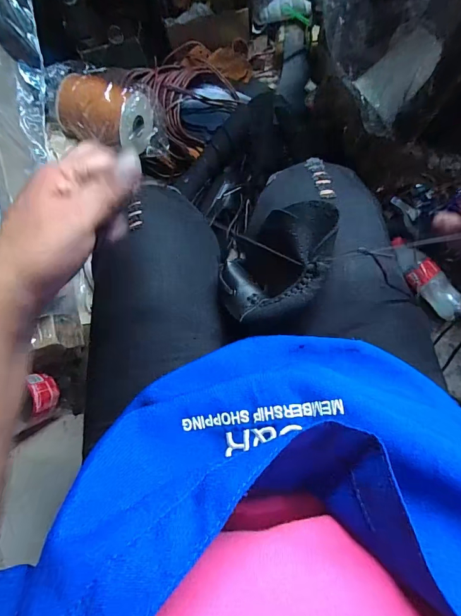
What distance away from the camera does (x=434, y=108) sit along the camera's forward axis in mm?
426

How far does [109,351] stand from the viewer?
35.3 centimetres

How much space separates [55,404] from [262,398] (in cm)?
55.7

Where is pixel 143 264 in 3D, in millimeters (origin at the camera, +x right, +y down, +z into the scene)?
(-80, -40, 345)

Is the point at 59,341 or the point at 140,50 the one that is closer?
the point at 59,341

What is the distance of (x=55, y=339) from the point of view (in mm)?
576

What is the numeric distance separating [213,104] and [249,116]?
90 mm

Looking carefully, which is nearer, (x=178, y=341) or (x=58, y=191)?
(x=58, y=191)

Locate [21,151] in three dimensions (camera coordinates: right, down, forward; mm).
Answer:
(-313, -235, 561)

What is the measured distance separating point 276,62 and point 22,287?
0.815 metres

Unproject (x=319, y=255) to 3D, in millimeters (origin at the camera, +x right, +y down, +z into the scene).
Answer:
(70, -41, 293)

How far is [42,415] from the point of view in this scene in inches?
23.92

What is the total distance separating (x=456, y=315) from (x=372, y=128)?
1.347 ft

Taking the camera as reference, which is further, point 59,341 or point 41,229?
point 59,341

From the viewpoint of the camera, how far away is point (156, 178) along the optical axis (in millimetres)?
808

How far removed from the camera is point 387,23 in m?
0.438

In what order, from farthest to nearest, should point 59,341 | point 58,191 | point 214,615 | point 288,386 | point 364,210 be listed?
point 59,341 > point 364,210 > point 58,191 > point 288,386 > point 214,615

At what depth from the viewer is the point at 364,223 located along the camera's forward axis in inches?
13.05

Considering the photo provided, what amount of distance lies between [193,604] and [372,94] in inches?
20.28

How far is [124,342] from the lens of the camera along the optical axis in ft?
1.143

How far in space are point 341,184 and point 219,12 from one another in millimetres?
629

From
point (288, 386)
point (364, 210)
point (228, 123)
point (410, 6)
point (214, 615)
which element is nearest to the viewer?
point (214, 615)

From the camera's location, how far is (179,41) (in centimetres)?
77.2
